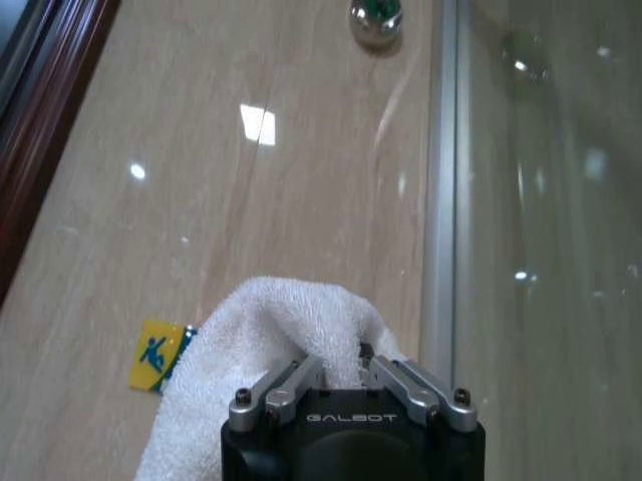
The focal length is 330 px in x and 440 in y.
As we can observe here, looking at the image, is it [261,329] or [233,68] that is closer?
[261,329]

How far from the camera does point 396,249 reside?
35.6cm

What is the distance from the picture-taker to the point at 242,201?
1.152 feet

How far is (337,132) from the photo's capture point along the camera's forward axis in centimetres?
39.1

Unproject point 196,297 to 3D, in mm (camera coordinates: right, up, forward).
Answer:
(-132, -36, 319)

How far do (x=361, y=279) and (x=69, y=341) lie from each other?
0.925 ft

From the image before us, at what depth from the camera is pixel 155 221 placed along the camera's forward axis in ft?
1.101

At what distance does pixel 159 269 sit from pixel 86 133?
0.151m

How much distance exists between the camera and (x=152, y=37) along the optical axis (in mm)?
393

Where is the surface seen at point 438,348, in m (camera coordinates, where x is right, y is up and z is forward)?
(0.107, -0.074, 0.324)

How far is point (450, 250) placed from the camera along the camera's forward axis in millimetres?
349

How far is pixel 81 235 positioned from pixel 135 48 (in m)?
0.182

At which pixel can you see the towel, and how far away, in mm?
[271, 342], 186 mm

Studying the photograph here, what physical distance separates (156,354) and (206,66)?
0.837ft

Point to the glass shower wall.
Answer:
(552, 199)

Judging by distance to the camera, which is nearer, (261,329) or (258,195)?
(261,329)

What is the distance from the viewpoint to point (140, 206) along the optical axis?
1.108 ft

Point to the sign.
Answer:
(158, 358)

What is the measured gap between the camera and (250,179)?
36.0cm

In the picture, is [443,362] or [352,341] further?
[443,362]
